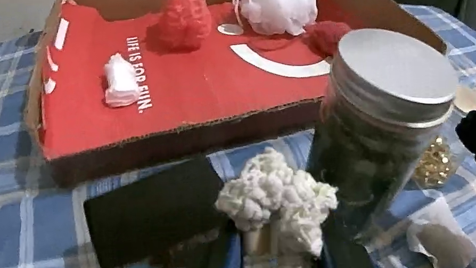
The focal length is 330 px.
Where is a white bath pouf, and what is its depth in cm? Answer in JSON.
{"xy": [281, 10], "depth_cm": 34.6}
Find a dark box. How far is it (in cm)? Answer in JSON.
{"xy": [155, 207], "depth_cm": 13.4}
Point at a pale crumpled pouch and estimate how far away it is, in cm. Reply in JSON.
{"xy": [440, 242], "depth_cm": 20.6}
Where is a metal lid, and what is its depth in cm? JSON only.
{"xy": [397, 68], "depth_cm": 12.5}
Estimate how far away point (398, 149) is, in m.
0.13
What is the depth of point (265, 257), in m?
0.10
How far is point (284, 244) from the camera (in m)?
0.10
